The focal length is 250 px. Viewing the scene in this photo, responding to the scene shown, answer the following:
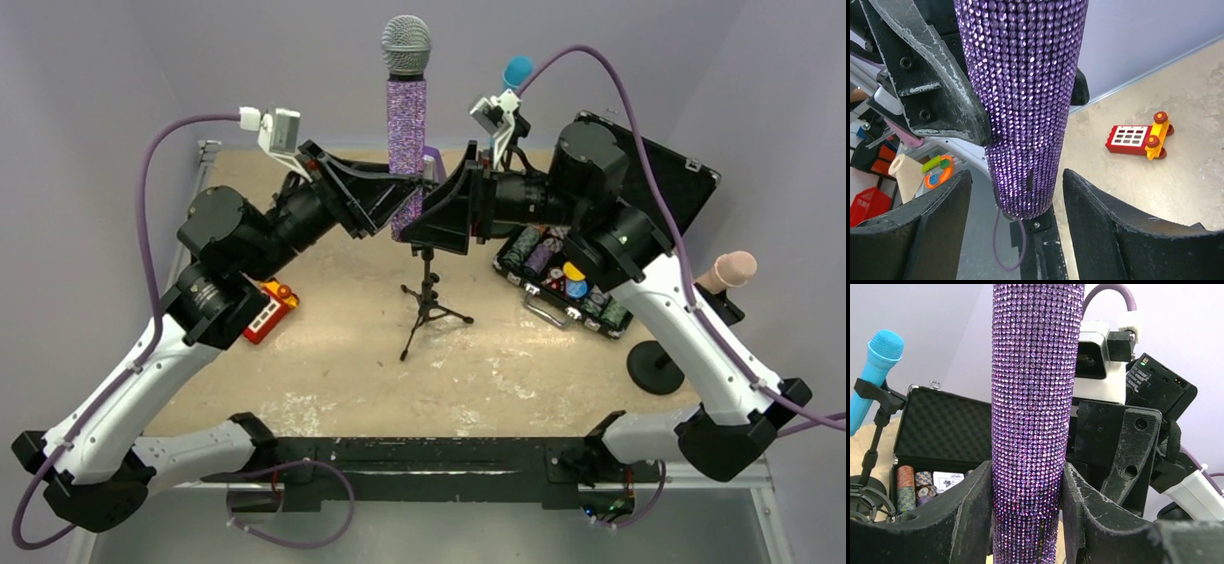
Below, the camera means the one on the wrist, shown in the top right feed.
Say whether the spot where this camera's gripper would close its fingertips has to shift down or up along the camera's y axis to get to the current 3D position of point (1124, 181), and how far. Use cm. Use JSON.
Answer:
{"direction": "down", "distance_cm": 6.8}

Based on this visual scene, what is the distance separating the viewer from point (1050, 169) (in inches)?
4.82

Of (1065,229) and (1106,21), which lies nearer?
(1065,229)

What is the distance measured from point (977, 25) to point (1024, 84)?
0.074ft

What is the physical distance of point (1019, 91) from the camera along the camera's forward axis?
0.278ft

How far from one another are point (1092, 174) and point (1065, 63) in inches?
23.15

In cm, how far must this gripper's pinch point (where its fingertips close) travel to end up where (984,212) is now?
63.3

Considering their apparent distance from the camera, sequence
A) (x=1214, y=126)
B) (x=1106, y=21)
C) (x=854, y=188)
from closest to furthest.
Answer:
(x=1214, y=126)
(x=1106, y=21)
(x=854, y=188)

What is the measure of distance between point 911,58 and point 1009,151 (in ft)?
0.27

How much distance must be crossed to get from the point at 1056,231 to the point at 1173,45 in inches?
24.01

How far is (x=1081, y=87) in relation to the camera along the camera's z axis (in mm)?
110

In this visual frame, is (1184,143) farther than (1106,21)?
No

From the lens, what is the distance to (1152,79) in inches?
28.63

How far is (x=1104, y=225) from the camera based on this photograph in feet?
0.27

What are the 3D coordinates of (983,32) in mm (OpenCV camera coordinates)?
(-16, -31, 72)

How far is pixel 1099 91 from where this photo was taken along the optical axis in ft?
2.71

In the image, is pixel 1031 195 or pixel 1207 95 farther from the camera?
pixel 1207 95

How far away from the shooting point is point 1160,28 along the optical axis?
2.313ft

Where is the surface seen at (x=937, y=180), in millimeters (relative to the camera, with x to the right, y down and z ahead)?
(-363, 147, 894)

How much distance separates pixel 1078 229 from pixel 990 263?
601mm

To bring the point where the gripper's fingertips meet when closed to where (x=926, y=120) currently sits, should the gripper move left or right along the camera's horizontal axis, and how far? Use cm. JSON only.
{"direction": "left", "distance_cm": 5.3}

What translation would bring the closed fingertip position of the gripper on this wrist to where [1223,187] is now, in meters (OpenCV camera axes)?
(0.363, 0.060, 0.351)

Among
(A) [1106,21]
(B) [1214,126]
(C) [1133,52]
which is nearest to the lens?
(B) [1214,126]

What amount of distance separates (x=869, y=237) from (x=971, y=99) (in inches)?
2.40

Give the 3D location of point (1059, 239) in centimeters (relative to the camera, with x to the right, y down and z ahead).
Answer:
(5.1, 23.1, 58.7)

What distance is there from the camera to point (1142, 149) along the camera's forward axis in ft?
1.89

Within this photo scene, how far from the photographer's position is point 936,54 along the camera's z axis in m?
0.10
